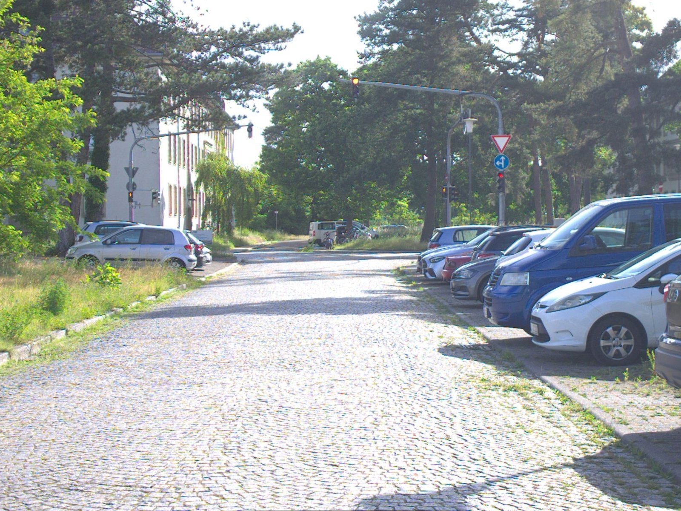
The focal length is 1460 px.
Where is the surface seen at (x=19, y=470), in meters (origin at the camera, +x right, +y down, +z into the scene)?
(-1.99, 1.33, 9.05)

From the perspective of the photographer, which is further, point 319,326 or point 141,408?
point 319,326

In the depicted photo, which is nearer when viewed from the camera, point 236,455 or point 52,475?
point 52,475

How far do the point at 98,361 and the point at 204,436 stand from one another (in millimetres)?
6755

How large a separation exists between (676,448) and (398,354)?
7286mm

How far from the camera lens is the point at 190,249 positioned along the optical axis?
41.9 m

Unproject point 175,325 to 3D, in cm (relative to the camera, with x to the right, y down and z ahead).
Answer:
(-251, 105, 2213)

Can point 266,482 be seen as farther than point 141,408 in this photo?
No

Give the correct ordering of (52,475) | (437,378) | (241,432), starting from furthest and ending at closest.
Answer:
(437,378) → (241,432) → (52,475)

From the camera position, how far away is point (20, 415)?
466 inches

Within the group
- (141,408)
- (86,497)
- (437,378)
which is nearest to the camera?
(86,497)

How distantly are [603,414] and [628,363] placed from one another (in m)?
4.18

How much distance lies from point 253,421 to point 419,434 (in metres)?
1.36

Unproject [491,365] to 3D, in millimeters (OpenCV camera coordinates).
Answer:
(1727, 1246, 16659)

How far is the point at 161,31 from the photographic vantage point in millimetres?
59980

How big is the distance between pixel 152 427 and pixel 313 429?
1.20 m

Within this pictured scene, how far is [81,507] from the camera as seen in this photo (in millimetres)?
7854

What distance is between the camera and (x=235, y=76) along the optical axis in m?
58.2

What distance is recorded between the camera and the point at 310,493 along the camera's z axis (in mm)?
8218

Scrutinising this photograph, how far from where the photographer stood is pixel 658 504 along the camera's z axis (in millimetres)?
8434

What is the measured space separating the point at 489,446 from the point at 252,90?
49.8 m

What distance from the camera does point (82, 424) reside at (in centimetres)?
1122

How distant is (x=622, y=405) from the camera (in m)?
12.9
